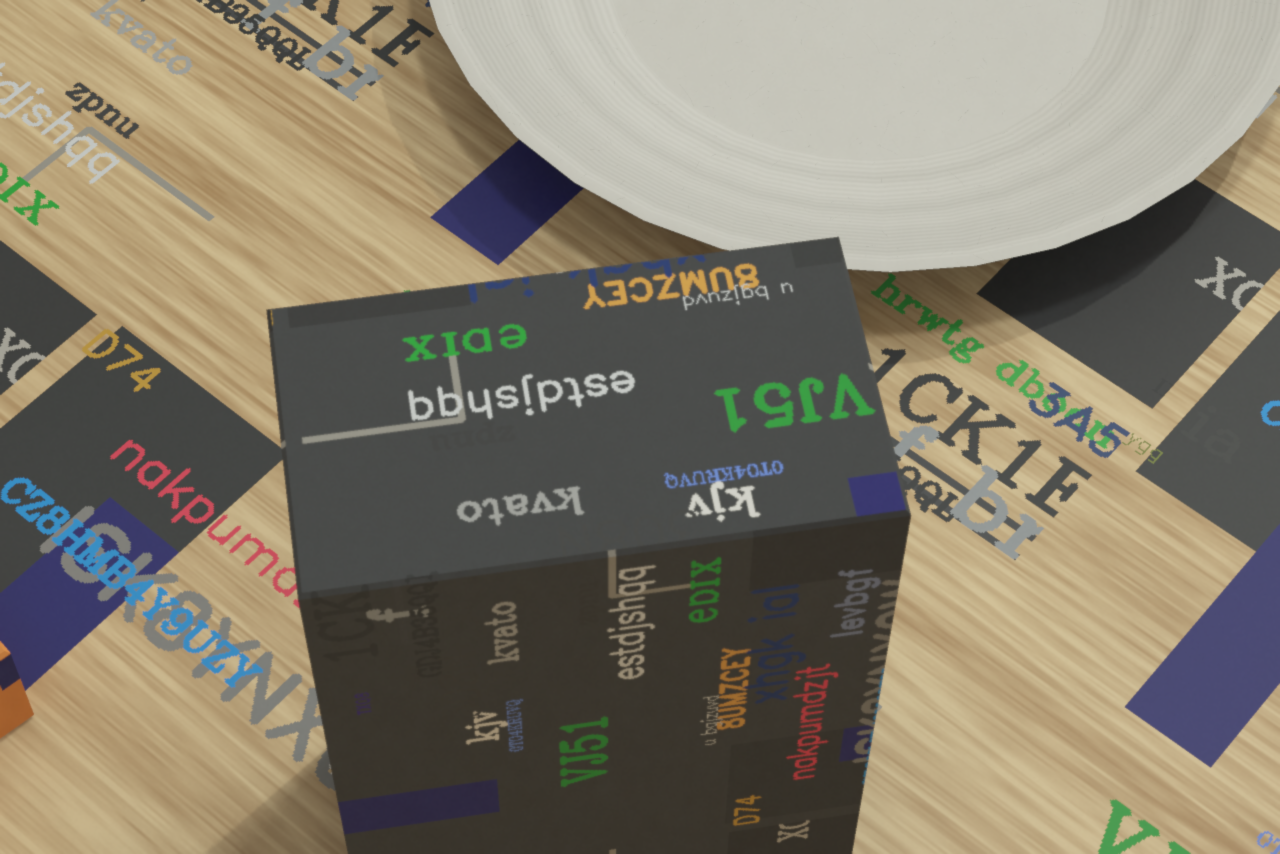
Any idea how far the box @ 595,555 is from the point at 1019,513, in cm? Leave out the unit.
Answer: 21.6
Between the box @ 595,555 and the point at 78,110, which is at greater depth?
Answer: point at 78,110
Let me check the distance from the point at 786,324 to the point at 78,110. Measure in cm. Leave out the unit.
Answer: 29.6
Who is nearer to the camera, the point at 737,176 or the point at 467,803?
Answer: point at 467,803
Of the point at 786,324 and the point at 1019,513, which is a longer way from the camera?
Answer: point at 1019,513
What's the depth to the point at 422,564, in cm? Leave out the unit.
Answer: 43.4
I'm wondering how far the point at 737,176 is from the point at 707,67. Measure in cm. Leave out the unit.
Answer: 4.2
